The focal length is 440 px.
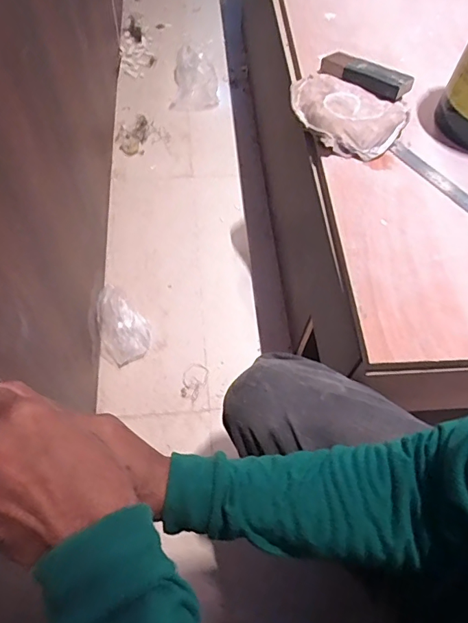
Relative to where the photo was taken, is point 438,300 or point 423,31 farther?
point 423,31

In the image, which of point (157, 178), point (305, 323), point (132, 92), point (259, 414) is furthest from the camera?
point (132, 92)

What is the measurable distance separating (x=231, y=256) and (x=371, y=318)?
0.52 m

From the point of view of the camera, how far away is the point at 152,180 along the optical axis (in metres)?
1.08

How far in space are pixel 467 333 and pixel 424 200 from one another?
21.3 centimetres

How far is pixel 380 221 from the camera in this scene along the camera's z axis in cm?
60.7

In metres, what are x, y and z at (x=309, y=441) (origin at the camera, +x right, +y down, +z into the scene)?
(0.079, 0.137, 0.464)

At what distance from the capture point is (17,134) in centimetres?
52.5

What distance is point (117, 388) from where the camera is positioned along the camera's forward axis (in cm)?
81.9

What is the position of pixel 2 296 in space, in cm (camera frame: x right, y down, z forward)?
(-22.9, -1.5, 43.7)

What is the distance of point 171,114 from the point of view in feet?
4.08

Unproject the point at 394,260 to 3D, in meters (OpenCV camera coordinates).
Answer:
(0.207, -0.066, 0.573)

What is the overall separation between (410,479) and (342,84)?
64.5cm

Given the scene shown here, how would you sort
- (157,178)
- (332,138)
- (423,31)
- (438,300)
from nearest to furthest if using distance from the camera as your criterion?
(438,300), (332,138), (423,31), (157,178)

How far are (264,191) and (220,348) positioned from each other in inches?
16.94

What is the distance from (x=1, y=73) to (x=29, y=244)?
0.19 meters

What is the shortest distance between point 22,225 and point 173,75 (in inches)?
40.07

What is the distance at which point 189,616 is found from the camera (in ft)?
0.79

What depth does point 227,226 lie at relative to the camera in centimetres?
104.1

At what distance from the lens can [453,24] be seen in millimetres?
842

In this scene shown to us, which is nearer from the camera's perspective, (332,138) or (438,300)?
(438,300)

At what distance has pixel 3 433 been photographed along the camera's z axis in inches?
9.66

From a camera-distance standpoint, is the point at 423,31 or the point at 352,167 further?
the point at 423,31
